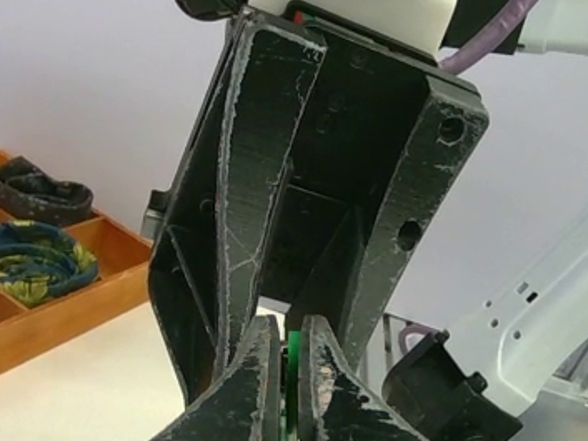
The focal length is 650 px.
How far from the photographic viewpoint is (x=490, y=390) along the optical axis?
408mm

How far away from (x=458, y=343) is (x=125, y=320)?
0.326 meters

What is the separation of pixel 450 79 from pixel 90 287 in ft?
1.450

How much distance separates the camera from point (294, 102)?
175 mm

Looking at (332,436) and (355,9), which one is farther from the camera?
(355,9)

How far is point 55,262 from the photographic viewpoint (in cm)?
57.3

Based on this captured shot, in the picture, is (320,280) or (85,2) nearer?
(320,280)

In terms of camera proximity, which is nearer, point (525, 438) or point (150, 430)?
point (150, 430)

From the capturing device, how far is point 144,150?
723 millimetres

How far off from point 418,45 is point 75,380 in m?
0.432

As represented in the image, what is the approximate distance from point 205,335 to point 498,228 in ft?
1.916

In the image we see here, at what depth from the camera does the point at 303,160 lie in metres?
0.201

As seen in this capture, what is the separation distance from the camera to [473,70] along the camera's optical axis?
2.158 ft

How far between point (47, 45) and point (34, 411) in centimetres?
39.2

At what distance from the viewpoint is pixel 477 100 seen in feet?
0.619

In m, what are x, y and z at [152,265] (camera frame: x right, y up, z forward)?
(-0.048, -0.015, 0.220)

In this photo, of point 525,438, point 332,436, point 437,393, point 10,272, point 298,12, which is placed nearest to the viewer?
point 332,436

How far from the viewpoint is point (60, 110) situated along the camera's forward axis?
71.5cm

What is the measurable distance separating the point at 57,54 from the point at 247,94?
588 millimetres

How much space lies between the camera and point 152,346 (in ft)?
1.948

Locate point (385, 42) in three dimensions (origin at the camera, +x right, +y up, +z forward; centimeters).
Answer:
(2.7, 5.2, 19.2)

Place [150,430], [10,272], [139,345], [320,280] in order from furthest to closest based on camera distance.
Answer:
1. [139,345]
2. [10,272]
3. [150,430]
4. [320,280]

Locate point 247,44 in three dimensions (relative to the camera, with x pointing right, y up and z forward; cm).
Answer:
(-1.2, 4.5, 16.7)
